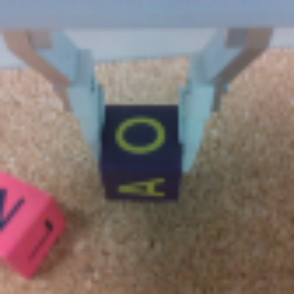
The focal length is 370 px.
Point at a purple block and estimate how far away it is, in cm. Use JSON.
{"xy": [141, 152], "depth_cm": 18.2}
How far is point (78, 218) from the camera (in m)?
0.21
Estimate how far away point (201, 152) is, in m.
0.24
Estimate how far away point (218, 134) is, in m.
0.24
